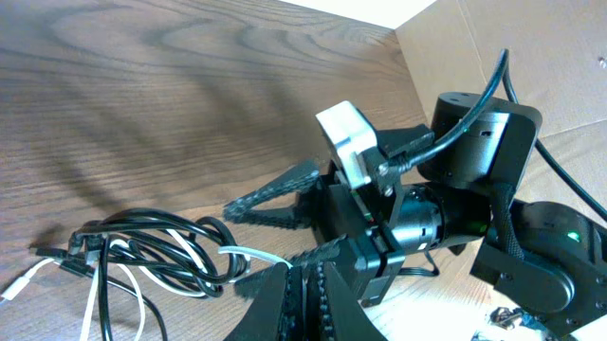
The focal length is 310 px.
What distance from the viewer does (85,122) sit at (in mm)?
306

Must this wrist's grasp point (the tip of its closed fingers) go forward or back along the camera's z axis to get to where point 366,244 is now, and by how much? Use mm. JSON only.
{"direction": "forward", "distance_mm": 97}

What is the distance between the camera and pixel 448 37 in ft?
2.550

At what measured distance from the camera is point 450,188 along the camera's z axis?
247 mm

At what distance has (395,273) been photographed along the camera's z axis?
0.197m

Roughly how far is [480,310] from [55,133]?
933 millimetres

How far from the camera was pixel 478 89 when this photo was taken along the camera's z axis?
75.7 cm

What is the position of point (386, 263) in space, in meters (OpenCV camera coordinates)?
(0.049, 0.057, 0.187)

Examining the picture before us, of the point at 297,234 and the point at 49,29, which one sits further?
the point at 297,234

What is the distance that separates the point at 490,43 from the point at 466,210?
65.7 cm

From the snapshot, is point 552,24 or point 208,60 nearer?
point 208,60

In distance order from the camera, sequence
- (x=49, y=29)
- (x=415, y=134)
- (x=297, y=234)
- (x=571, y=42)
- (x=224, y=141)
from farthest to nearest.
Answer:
1. (x=571, y=42)
2. (x=297, y=234)
3. (x=224, y=141)
4. (x=49, y=29)
5. (x=415, y=134)

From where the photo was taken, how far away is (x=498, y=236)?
0.704 ft

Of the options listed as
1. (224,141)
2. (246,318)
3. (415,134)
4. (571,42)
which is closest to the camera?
(246,318)

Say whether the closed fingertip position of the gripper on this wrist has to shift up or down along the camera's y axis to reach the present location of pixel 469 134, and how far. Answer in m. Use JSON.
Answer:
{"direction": "up", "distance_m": 0.059}

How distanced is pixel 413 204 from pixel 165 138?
280mm

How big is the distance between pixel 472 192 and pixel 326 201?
0.119 metres

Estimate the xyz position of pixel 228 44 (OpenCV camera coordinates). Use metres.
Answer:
(-0.115, -0.187, 0.453)

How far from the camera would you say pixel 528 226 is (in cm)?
22.1

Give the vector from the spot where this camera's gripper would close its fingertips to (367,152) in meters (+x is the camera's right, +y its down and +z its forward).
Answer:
(0.034, -0.044, 0.073)

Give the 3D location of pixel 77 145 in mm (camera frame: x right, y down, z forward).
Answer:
(-222, -25, 296)

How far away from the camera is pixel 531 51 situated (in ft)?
2.201

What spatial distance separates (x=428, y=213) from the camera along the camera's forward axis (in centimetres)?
23.4

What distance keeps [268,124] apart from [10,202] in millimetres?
301

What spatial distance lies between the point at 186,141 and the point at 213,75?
0.362ft

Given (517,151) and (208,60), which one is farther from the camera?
(208,60)

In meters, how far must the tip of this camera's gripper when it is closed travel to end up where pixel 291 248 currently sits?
0.351
